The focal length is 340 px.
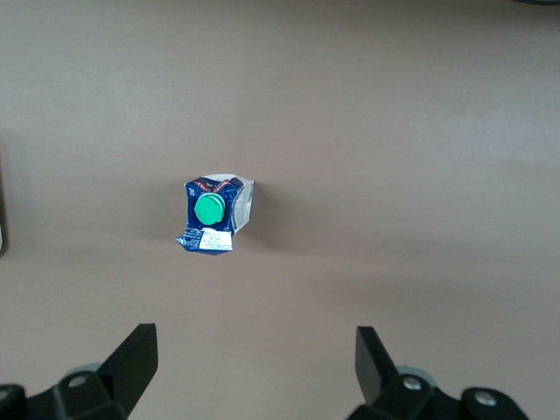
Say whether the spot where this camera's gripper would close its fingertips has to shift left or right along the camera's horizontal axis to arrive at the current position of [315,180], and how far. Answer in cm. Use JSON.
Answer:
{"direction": "right", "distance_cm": 6.5}

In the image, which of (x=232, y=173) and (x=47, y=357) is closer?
(x=232, y=173)

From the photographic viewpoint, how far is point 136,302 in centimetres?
59.4

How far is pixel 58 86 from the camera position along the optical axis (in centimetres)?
53.3

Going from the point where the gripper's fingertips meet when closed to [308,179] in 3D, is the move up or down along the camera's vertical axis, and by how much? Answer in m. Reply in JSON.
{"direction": "up", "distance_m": 0.112}

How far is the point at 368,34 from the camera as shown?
52.2 centimetres

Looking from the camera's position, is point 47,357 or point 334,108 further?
point 47,357

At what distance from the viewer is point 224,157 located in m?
0.553

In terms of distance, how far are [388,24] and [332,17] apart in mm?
87

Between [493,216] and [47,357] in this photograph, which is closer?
[493,216]

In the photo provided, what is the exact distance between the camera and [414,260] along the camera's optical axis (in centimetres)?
58.3

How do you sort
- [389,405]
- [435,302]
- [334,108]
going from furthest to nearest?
1. [435,302]
2. [334,108]
3. [389,405]

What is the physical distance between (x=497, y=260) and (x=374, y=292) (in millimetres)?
221

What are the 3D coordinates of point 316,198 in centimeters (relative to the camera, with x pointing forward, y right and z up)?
(56.4, 5.7, 2.2)

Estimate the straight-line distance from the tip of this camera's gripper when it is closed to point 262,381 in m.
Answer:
0.523

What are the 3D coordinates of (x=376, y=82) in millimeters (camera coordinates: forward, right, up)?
(534, 149, 204)

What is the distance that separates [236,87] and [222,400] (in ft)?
1.830

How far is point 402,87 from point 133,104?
0.429m

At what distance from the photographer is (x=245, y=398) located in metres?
0.626

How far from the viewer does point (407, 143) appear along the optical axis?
550mm

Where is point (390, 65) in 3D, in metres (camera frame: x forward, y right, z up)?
(0.530, 0.171, 0.230)

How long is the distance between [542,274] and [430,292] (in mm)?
200

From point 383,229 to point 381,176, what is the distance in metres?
0.091

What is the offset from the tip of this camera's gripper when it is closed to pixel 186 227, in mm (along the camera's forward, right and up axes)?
(205, -93, 42)

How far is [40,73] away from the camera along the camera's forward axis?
1.738 feet

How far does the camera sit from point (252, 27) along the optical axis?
1.705 ft

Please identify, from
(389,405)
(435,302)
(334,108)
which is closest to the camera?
(389,405)
